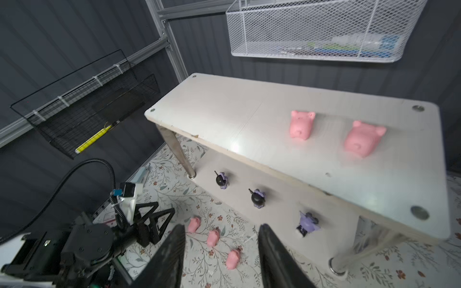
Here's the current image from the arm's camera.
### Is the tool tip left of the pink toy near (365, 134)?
Yes.

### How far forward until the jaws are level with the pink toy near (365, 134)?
About 11.2 cm.

